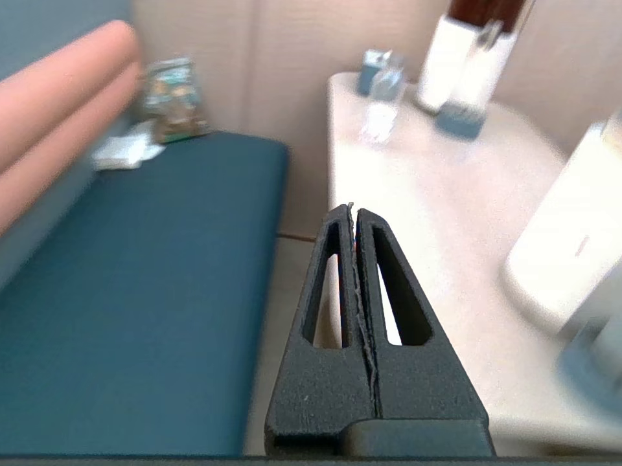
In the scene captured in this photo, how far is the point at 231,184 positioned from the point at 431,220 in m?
0.64

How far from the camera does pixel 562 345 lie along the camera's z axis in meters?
0.56

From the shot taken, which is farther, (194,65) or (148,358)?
(194,65)

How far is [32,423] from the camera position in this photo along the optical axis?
60.2cm

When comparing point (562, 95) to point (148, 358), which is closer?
point (148, 358)

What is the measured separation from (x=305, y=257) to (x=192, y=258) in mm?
804

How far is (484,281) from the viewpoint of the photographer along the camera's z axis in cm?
63.8

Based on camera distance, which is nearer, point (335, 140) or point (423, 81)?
point (335, 140)

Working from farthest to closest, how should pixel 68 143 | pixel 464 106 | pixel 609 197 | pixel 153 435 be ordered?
pixel 464 106, pixel 68 143, pixel 153 435, pixel 609 197

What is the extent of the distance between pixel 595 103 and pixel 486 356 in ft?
4.29

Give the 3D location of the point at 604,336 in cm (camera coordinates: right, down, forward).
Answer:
(34.7, 12.3, 49.4)

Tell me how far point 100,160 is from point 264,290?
60.9cm

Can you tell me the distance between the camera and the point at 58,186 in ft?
3.09

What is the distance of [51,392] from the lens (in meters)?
0.64

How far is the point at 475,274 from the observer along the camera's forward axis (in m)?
0.65

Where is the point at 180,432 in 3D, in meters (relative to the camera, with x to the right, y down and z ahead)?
(-0.197, 0.303, 0.634)

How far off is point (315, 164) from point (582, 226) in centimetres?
116.5

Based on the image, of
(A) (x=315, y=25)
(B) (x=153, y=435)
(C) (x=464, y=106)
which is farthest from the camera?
(A) (x=315, y=25)

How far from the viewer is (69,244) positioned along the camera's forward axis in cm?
90.5

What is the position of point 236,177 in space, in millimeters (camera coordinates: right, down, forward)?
(-214, -159, 1228)

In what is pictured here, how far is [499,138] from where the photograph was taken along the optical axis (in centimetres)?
111.5

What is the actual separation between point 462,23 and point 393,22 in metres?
0.30

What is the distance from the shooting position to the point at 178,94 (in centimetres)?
130.4
